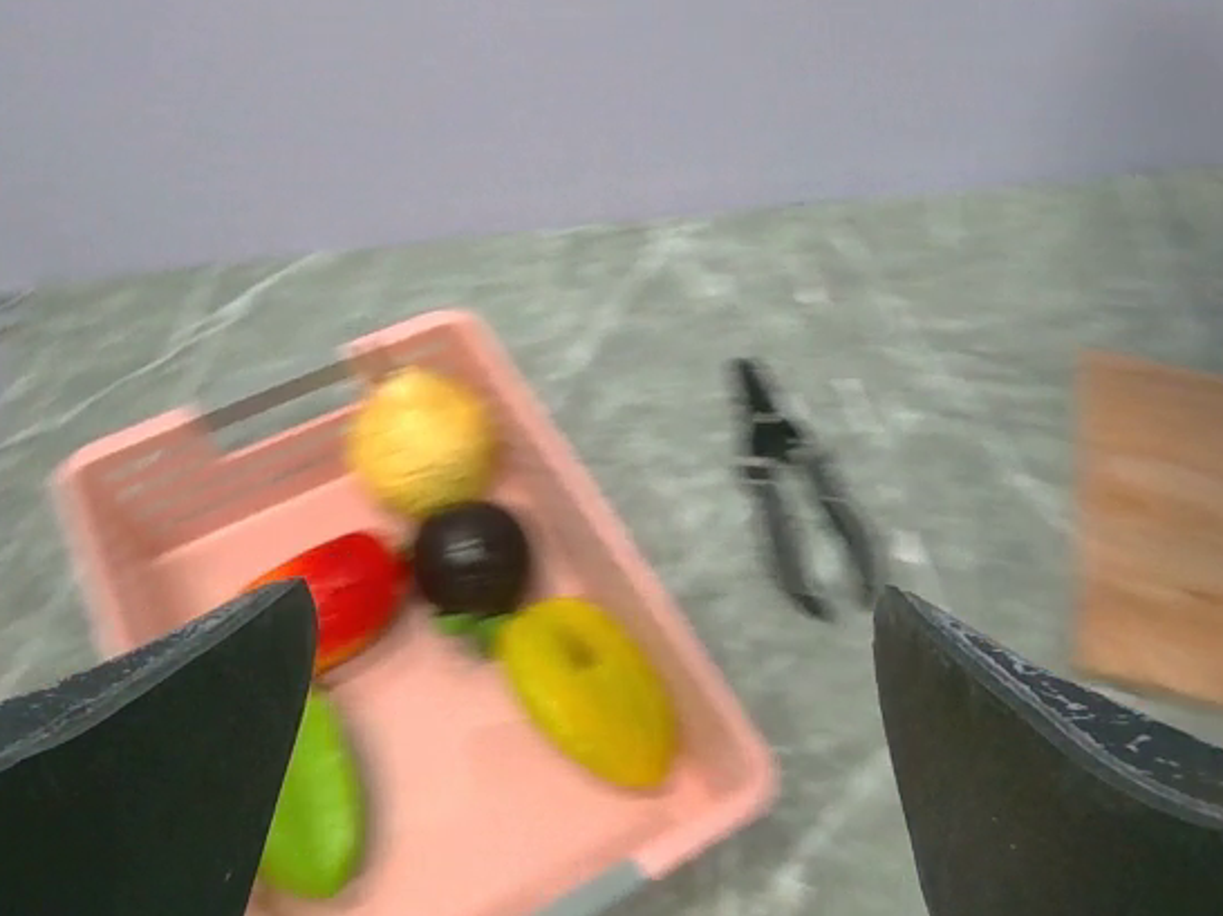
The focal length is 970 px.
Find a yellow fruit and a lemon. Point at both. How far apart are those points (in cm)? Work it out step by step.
Yellow fruit: at (587, 690), depth ≈ 42.0 cm
Lemon: at (422, 440), depth ≈ 46.6 cm
Gap in the image plane ≈ 13.8 cm
Depth gap = 46.6 - 42.0 = 4.6 cm
Straight-line distance = √(gap in the image plane² + depth gap²) = √(13.8² + 4.6²) = 14.5 cm
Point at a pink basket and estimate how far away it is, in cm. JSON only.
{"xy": [166, 489], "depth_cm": 47.6}
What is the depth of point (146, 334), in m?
0.599
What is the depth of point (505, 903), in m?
0.417
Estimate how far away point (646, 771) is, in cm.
41.6
